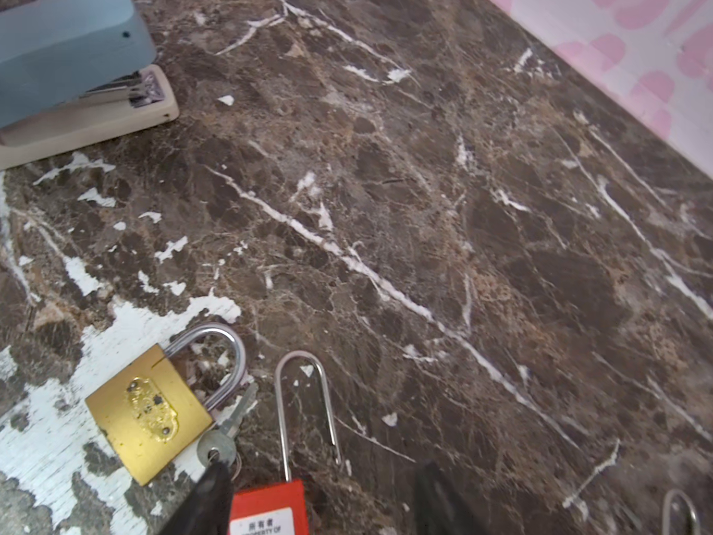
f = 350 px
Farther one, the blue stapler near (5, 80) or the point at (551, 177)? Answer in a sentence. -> Between the blue stapler near (5, 80) and the point at (551, 177), the object deeper in the scene is the point at (551, 177).
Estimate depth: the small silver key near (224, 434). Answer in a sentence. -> In this image, the depth of the small silver key near (224, 434) is roughly 16.9 cm.
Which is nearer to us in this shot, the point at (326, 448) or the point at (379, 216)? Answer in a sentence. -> Between the point at (326, 448) and the point at (379, 216), the one that comes first in depth is the point at (326, 448).
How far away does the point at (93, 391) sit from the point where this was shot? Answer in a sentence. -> Along the camera's viewing axis, the point at (93, 391) is 16.3 cm out.
